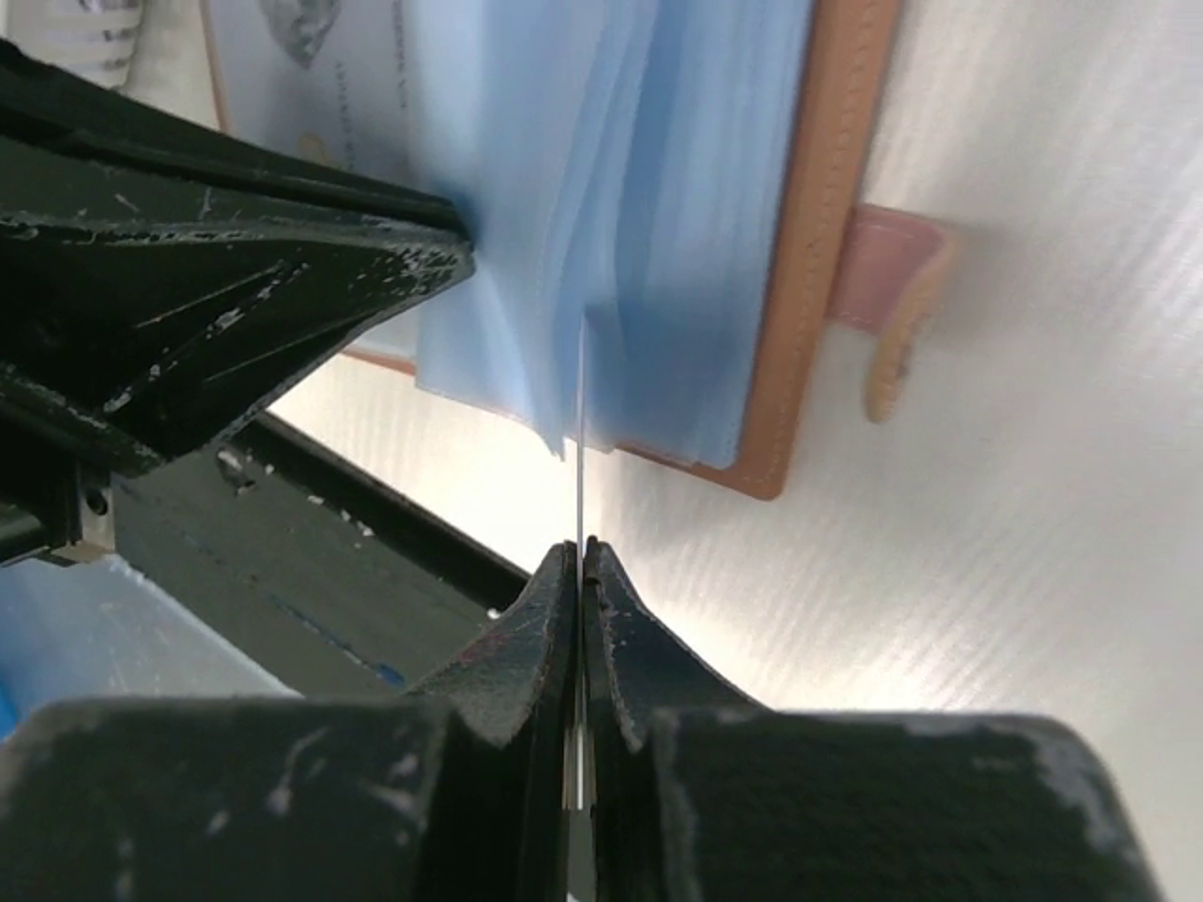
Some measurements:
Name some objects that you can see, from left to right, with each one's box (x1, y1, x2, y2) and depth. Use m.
blue cloth: [408, 0, 812, 468]; 0.138 m
brown wooden board: [618, 0, 900, 500]; 0.114 m

